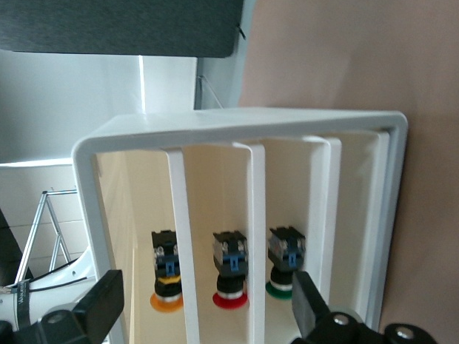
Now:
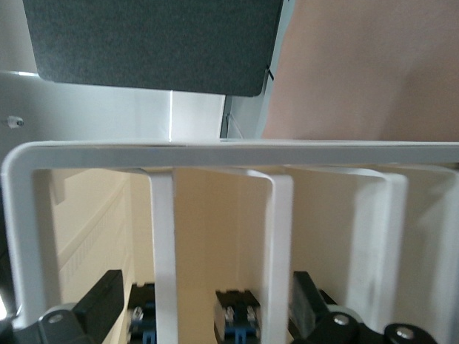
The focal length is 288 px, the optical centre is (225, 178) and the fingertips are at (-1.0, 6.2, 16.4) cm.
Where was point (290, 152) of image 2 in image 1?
[262, 128]
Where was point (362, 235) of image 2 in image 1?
[314, 184]
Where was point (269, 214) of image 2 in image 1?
[249, 176]
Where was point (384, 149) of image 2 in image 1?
[326, 122]
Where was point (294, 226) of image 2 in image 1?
[268, 183]
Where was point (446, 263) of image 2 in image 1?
[374, 200]
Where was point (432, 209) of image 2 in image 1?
[365, 162]
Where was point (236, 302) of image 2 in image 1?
[229, 239]
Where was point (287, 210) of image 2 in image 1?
[261, 170]
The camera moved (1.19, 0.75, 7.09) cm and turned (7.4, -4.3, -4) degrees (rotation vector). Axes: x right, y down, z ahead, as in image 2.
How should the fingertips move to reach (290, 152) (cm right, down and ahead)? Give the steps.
In image 1: (262, 128)
Lens distortion: small
Without the rotation = (262, 128) rotated by (-7.4, 4.3, 4) degrees = (286, 169)
Parallax in y = 169 − 152 = 17 px
Pixels from centre = 169 − 178 = -9 px
Depth = (focal length × move down − pixels from centre × move ahead) / parallax = (288 × 0.75 − (-9) × 7.09) / 17 = (216 − (-63.81)) / 17 = 279.81 / 17 = 16.5 cm
Right of the camera = (x − centre x) × depth / focal length = (290 − 225) × 16.5 / 288 = 3.7 cm
Down from the camera = (y − centre y) × depth / focal length = (152 − 178) × 16.5 / 288 = -1.5 cm
From the fingertips = (right, down, depth) − fingertips = (3.7, -1.5, 16.5) − (-1.0, 6.2, 16.4) = (4.7, -7.7, 0.1) cm
Between the fingers? no
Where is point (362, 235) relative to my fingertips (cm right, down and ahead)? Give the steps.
In image 1: (314, 184)
Lens distortion: small
Without the rotation = (314, 184) rotated by (-7.4, 4.3, 4) degrees = (338, 229)
Parallax in x = 338 − 362 = -24 px
Pixels from centre = 338 − 225 = 113 px
Depth = (focal length × move right − pixels from centre × move ahead) / parallax = (288 × 1.19 − 113 × 7.09) / (-24) = (342.72 − 801.17) / (-24) = -458.45 / (-24) = 19.1 cm
Right of the camera = (x − centre x) × depth / focal length = (362 − 225) × 19.1 / 288 = 9.1 cm
Down from the camera = (y − centre y) × depth / focal length = (235 − 178) × 19.1 / 288 = 3.8 cm
From the fingertips = (right, down, depth) − fingertips = (9.1, 3.8, 19.1) − (-1.0, 6.2, 16.4) = (10.1, -2.4, 2.7) cm
Between the fingers? no
